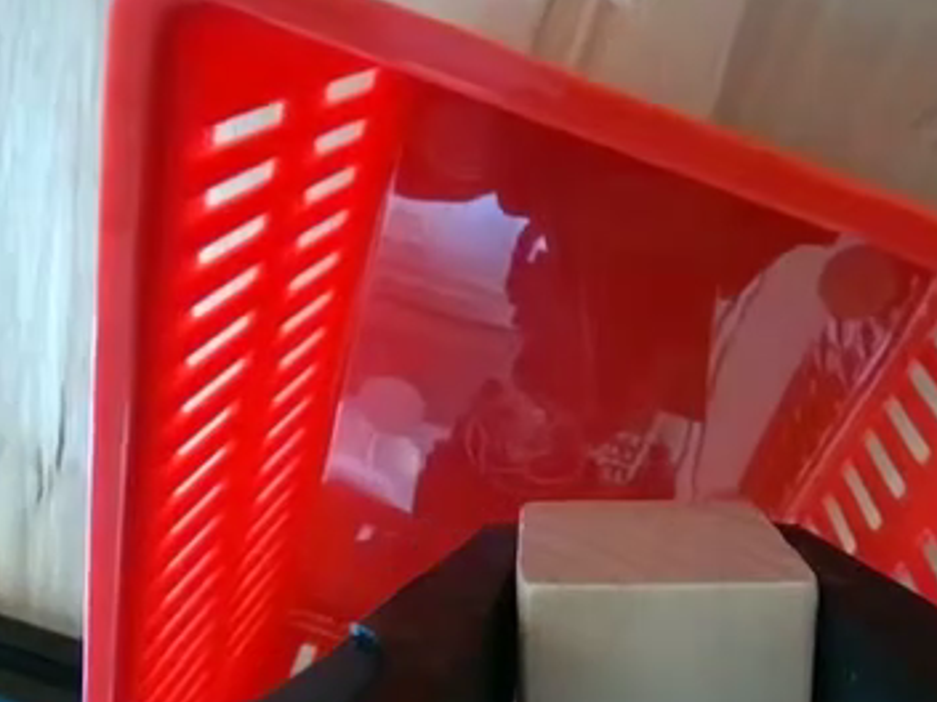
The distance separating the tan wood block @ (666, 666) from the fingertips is 3 cm.
